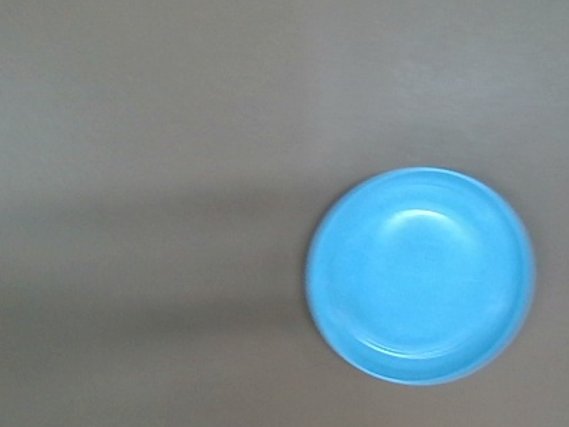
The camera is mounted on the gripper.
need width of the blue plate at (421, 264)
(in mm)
Roughly 199 millimeters
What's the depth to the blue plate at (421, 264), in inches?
Roughly 18.9 inches
